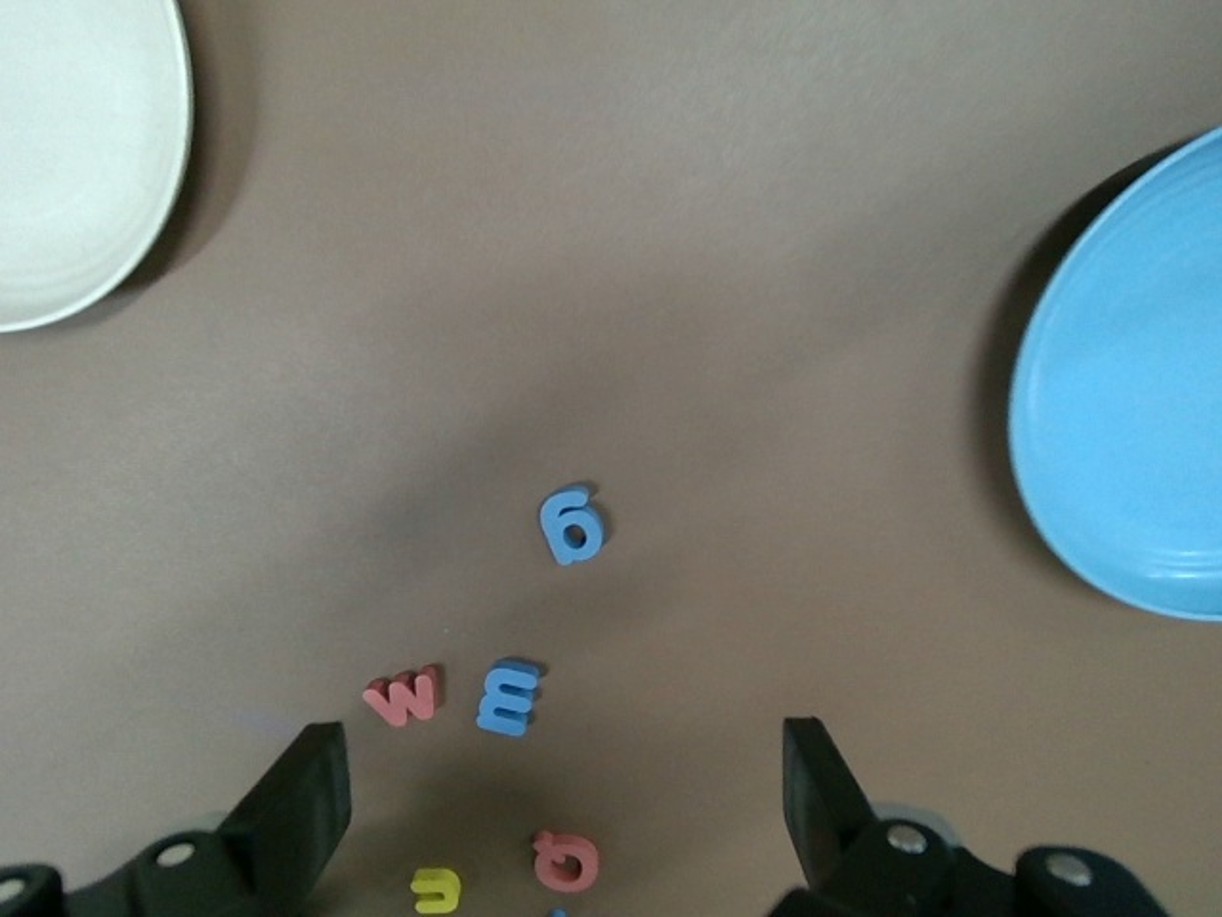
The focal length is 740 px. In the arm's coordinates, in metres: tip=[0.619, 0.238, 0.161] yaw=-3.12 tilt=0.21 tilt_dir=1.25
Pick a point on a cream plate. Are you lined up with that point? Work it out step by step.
Cream plate: pixel (77, 151)
Spot straight below the gripper: (612, 483)
Error right in the picture ≈ -0.205 m
Error up in the picture ≈ 0.136 m
Picture right, in the arm's axes = (cos(yaw), sin(yaw)) = (cos(-3.12), sin(-3.12)) = (-1.000, -0.022)
Picture up, in the arm's axes = (-sin(yaw), cos(yaw)) = (0.022, -1.000)
Move = error right × picture right + error up × picture up = -0.205 × (-1.000, -0.022) + 0.136 × (0.022, -1.000) = (0.208, -0.131) m
Goal = tip + move = (0.619, 0.238) + (0.208, -0.131) = (0.827, 0.107) m
Length of the move = √(0.208² + (-0.131)²) = 0.246 m
Lined up (within 0.02 m)? 0.246 ≥ 0.02, so no
